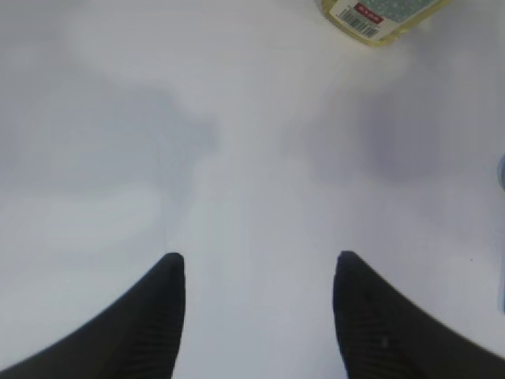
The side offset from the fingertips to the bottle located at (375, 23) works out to 7 centimeters to the right.
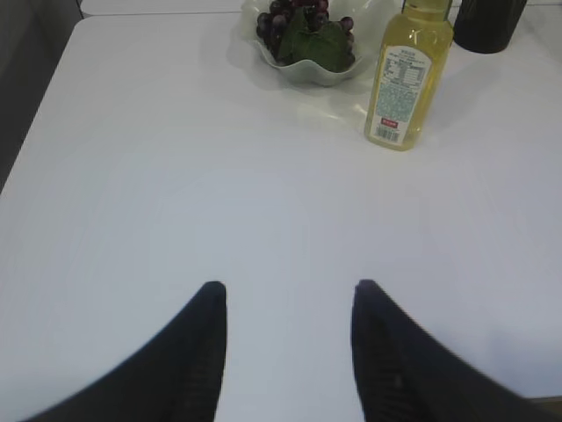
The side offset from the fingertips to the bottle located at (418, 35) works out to 11 centimeters to the right.
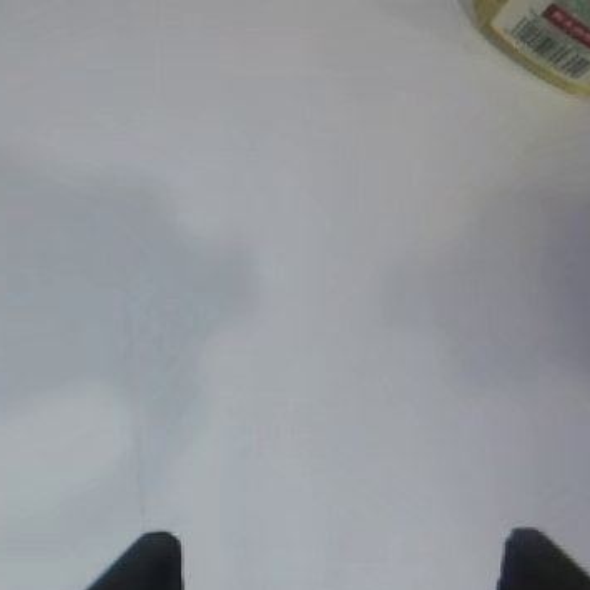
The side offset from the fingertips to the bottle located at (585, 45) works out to 7 centimeters to the right.
